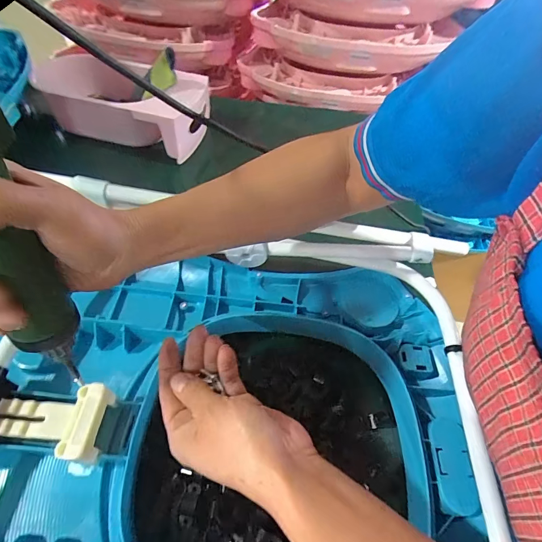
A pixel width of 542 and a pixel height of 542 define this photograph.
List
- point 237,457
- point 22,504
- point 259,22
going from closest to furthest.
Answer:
point 237,457, point 22,504, point 259,22

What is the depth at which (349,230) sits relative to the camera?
0.397 m

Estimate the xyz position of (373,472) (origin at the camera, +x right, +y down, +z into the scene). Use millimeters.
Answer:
(102, 201, 347)

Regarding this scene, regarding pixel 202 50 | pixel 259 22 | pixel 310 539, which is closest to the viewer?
pixel 310 539

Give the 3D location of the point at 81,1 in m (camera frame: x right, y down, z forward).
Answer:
(-0.482, -0.686, 0.888)

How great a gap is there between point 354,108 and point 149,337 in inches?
24.75

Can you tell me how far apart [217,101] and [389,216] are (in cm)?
46.6

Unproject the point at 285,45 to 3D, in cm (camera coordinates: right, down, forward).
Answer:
(3.0, -46.1, 71.1)

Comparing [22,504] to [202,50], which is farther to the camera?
[202,50]

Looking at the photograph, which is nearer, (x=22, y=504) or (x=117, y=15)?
(x=22, y=504)

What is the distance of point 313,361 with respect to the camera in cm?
40.9

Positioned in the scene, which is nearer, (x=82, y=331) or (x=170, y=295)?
(x=82, y=331)

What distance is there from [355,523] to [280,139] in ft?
2.323

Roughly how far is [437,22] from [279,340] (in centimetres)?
76.3

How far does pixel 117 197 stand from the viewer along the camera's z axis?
0.388 meters

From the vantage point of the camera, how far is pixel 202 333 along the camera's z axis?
0.908ft

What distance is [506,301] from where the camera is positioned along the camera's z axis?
0.198 m

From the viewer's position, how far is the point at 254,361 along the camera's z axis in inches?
16.26

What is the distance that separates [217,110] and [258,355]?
50.7cm

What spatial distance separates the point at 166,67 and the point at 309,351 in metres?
0.516

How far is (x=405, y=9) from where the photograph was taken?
2.061ft

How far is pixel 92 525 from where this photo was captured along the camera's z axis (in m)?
0.304

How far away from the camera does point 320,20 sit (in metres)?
0.709
